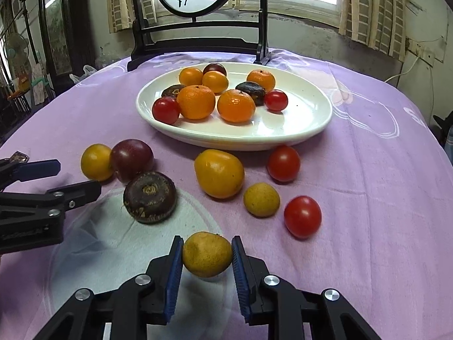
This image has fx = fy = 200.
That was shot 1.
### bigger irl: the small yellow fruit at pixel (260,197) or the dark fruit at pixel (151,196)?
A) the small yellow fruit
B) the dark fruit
B

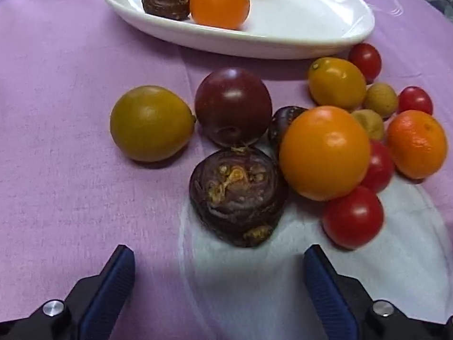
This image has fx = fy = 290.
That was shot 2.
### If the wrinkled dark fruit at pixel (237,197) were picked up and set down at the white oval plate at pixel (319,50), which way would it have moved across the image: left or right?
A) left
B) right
B

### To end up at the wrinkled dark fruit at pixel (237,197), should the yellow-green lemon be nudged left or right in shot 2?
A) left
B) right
B

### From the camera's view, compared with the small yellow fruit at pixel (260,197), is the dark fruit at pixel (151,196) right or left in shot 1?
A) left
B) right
A

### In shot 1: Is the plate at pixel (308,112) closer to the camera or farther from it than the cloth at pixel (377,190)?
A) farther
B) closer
A

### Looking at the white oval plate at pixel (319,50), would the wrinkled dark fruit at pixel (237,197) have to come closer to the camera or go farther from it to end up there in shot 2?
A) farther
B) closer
A

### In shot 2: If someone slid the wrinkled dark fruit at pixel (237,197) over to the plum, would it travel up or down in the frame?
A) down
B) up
B

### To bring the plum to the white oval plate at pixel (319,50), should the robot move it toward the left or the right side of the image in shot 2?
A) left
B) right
B

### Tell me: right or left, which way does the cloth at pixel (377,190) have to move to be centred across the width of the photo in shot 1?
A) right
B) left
B

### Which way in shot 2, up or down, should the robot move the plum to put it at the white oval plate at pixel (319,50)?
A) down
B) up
B

